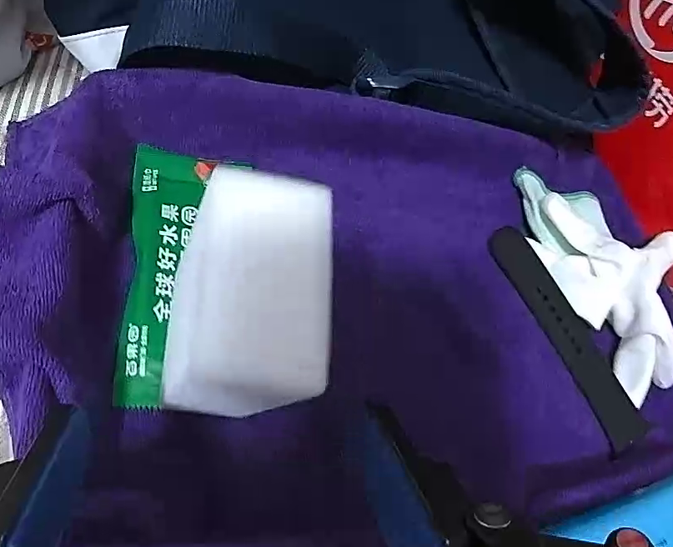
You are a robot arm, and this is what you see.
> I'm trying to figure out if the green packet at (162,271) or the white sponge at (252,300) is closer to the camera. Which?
The white sponge is closer to the camera.
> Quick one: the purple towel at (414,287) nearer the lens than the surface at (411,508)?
nope
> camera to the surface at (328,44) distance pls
About 252 mm.
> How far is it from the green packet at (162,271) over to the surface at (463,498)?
My estimate is 148 mm.
